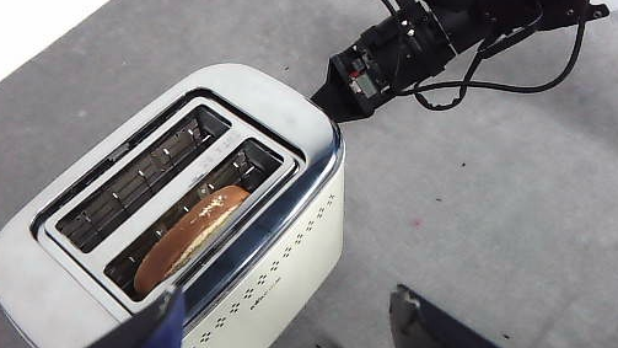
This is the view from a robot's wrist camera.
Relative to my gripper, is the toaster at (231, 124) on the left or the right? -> left
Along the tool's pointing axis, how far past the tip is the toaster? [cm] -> around 29.7 centimetres
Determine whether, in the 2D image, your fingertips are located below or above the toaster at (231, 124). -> below
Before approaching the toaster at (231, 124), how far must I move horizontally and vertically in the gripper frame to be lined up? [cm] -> 4.3 centimetres to the left / 2.8 centimetres down
